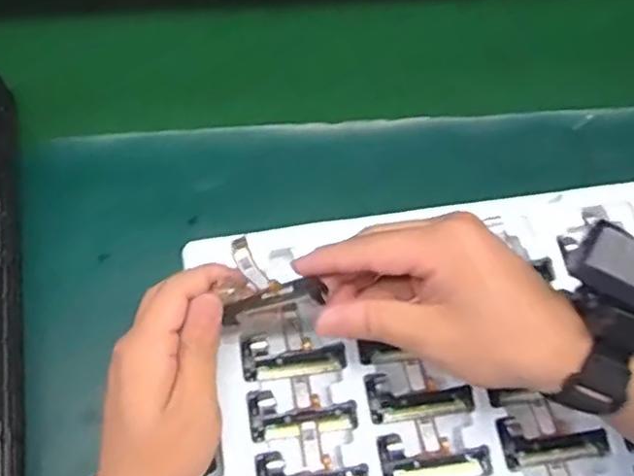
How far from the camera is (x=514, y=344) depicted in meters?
0.340

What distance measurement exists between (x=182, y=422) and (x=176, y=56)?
0.425m

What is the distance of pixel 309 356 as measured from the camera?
0.455 metres

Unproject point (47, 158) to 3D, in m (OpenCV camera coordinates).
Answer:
(-0.197, -0.058, 0.457)

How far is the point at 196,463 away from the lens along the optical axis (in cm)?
36.0

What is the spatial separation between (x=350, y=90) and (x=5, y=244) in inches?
14.91

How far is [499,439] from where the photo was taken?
1.432 feet

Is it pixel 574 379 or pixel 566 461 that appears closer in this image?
pixel 574 379

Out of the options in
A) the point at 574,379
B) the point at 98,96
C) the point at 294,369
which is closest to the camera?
the point at 574,379

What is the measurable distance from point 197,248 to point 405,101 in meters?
0.301

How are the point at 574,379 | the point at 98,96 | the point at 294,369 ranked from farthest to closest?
the point at 98,96
the point at 294,369
the point at 574,379

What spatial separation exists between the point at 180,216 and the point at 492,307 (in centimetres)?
24.8

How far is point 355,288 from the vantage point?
0.382 m

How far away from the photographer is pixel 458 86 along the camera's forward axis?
0.648 m

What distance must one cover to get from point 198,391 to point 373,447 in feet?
0.425

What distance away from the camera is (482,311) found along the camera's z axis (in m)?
0.338

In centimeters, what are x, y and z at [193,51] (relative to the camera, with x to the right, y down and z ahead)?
(-13.0, -19.5, 66.1)

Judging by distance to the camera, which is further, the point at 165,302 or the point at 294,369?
the point at 294,369

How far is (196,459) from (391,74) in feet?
1.444

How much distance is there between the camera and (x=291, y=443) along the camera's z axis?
1.440 feet

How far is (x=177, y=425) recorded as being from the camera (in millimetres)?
351

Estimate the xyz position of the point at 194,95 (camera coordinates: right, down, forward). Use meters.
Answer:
(-0.131, -0.151, 0.671)
